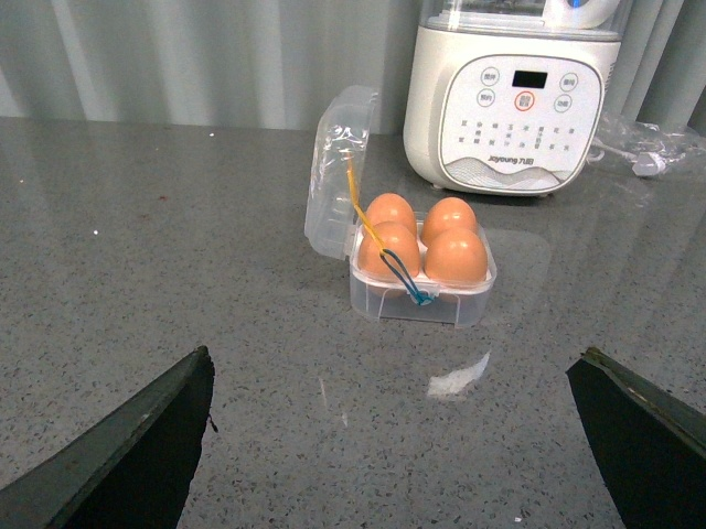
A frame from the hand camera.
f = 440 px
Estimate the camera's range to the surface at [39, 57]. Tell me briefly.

About 67 centimeters.

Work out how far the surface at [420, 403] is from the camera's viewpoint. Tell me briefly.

Approximately 25 centimeters.

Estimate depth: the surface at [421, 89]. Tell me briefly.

About 47 centimeters.

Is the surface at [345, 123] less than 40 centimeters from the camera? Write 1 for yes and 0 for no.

1

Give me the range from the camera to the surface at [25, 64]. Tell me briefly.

Looks like 68 centimeters.

